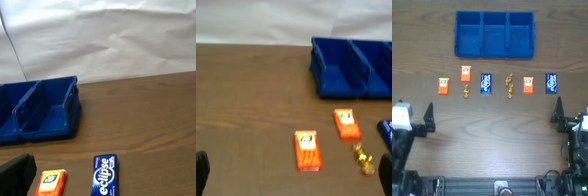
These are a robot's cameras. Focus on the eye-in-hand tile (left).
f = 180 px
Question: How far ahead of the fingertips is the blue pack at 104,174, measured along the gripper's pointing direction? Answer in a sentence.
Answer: Along the tool axis, the blue pack at 104,174 sits beyond the tool tip by 10.7 cm.

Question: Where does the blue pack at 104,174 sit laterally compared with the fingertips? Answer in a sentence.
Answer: The lateral shift required before the jaws line up with the blue pack at 104,174 is 2.9 cm left.

